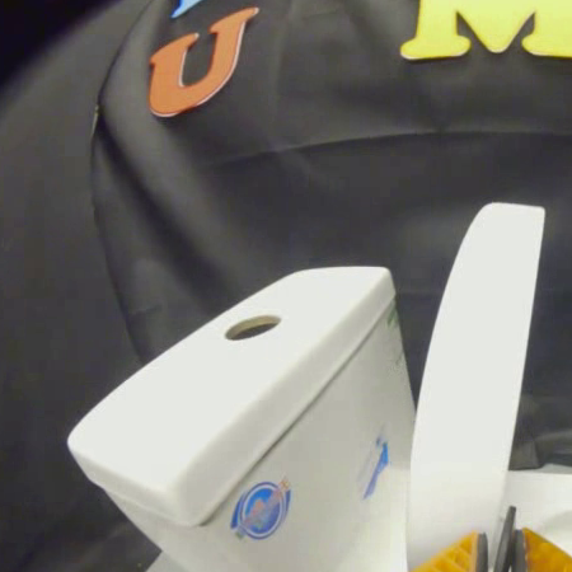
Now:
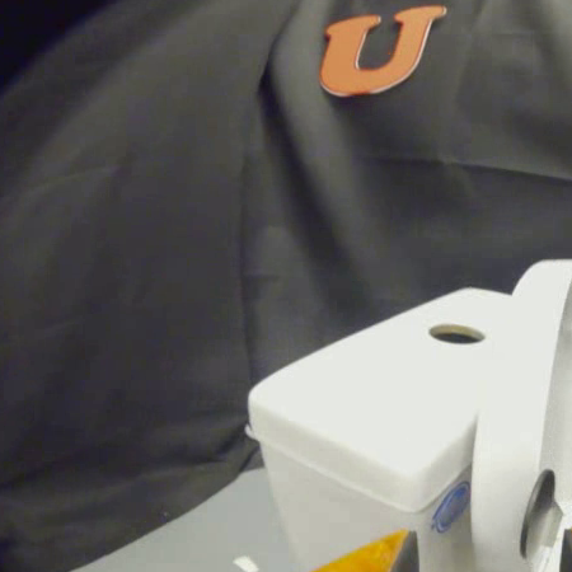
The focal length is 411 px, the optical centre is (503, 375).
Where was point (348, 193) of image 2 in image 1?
[200, 207]
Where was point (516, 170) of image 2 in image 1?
[348, 139]
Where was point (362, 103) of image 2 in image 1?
[191, 117]
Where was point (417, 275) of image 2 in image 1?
[283, 267]
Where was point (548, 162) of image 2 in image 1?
[377, 121]
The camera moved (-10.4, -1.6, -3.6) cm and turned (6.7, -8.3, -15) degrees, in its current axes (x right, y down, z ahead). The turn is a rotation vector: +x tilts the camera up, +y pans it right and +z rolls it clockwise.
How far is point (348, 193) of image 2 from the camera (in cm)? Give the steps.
Same point in image 1: (200, 207)
Lens distortion: too large to triangulate
Depth: about 90.2 cm
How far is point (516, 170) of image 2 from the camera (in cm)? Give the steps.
Same point in image 1: (348, 139)
Lens distortion: too large to triangulate
Depth: about 79.9 cm
